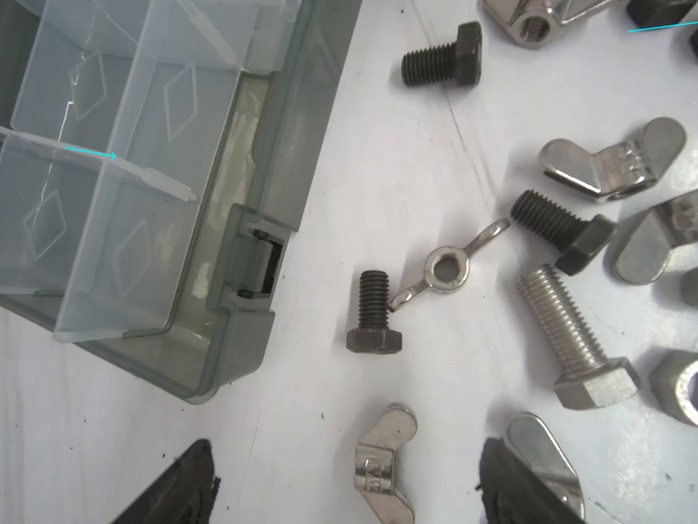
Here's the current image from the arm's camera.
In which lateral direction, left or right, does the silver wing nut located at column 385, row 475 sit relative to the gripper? Right
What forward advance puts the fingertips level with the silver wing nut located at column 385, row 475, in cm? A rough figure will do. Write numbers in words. Two centimetres
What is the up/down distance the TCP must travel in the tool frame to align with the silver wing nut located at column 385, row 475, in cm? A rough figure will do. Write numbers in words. Four centimetres down
